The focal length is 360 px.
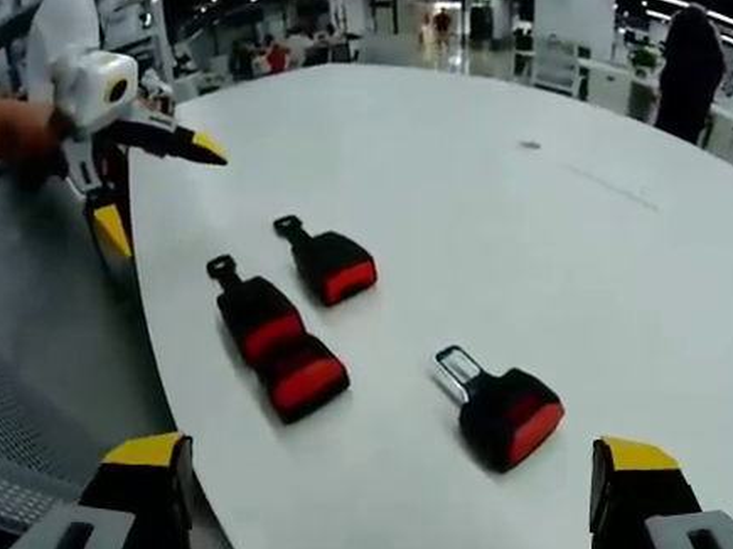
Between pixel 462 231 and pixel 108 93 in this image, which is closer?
pixel 108 93

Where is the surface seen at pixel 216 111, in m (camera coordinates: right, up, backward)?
(-0.518, 0.554, -1.061)

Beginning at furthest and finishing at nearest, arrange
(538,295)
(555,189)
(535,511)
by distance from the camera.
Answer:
(555,189)
(538,295)
(535,511)

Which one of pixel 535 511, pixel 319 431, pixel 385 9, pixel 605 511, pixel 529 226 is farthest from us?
pixel 385 9

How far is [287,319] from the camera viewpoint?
249mm

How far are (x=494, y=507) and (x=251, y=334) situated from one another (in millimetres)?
192

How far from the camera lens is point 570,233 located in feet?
1.160

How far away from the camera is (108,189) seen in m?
0.251

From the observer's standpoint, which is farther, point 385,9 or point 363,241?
point 385,9

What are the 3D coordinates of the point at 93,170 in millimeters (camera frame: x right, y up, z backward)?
(-244, 91, -241)

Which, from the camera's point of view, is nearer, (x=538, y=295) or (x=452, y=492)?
(x=452, y=492)

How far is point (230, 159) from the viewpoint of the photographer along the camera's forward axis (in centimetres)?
62.4

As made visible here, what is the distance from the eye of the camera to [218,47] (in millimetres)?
4380

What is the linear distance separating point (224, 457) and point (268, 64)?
15.395 feet

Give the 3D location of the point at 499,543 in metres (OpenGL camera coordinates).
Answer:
(0.070, -0.146, -0.143)

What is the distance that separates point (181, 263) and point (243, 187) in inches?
7.33

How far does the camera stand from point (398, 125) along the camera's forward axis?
68.2 centimetres

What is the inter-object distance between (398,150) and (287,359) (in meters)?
0.445

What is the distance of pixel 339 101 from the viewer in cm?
91.5

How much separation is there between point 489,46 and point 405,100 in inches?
148.30

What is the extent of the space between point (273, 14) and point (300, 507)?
6045 mm

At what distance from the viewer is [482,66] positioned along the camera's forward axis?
3.543 m

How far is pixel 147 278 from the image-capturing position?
0.353 metres
